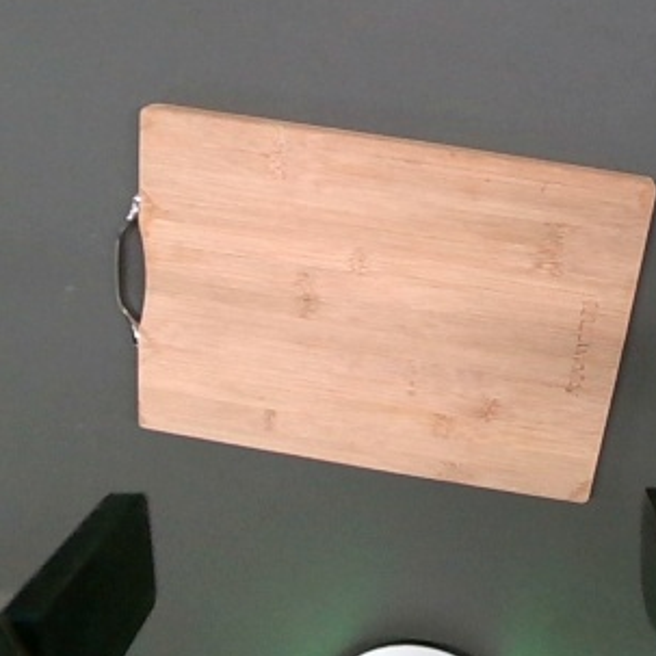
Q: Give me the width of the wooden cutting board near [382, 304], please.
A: roughly 32.5 cm
